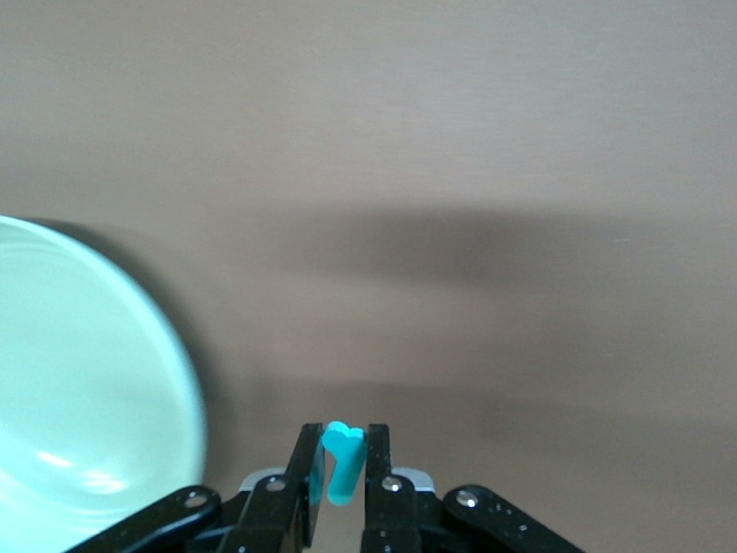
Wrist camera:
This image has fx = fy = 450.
<question>Which is closer: point x=25, y=40, the small teal letter at x=342, y=461?</question>
<answer>the small teal letter at x=342, y=461</answer>
<question>Guess how far point x=17, y=476 is from the lens.</question>
<answer>10.2 inches</answer>
<question>What depth would a depth sensor at the camera report for the green plate at x=81, y=392?</question>
<answer>9.4 inches</answer>
